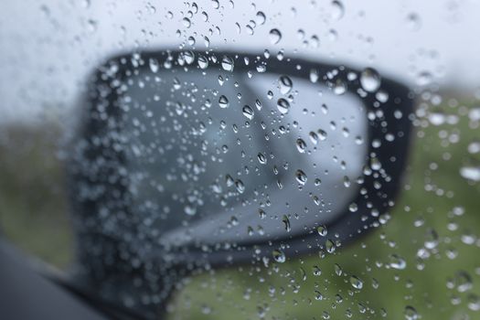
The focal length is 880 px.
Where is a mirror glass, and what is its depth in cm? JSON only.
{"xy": [239, 154], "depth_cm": 56.1}
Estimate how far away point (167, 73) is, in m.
0.585
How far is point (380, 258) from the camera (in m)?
0.493
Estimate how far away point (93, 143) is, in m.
0.717
